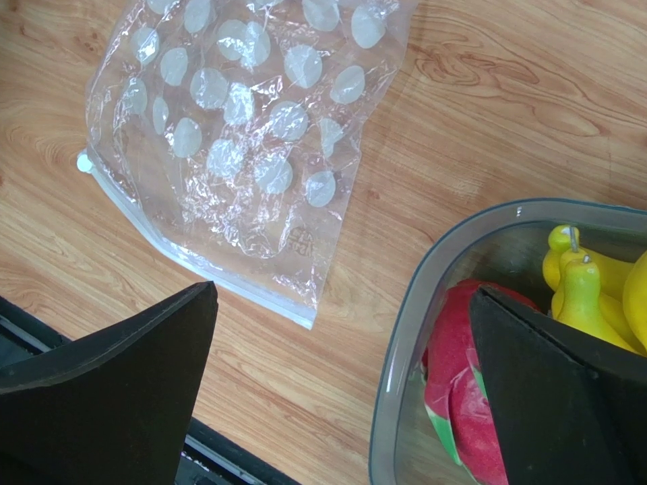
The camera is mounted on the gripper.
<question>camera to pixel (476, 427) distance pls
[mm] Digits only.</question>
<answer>236</answer>
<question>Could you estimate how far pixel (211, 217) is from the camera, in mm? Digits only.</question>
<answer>371</answer>
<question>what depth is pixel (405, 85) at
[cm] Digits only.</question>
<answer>30.8</answer>
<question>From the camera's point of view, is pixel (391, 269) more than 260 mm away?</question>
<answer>yes</answer>
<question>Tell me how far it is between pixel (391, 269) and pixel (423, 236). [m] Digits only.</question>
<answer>0.035</answer>
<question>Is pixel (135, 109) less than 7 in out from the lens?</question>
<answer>no</answer>
